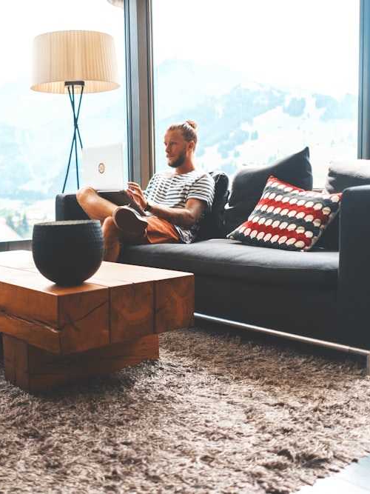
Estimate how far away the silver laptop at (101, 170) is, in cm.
290.4
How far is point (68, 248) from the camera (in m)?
1.677
